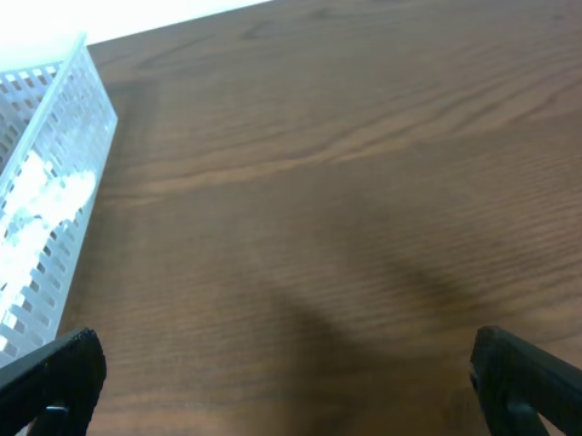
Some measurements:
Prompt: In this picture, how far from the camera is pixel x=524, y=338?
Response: 21.0 cm

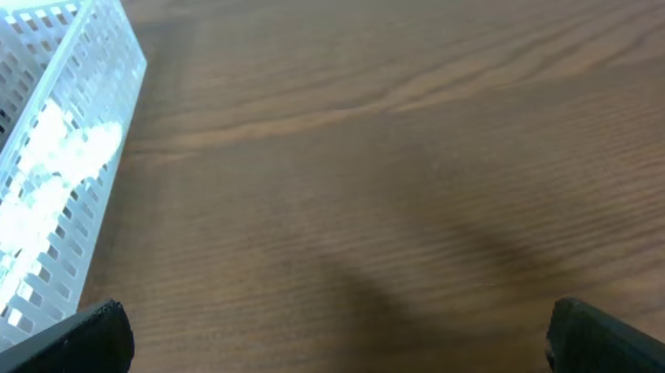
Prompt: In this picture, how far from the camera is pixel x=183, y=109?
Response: 36.0 cm

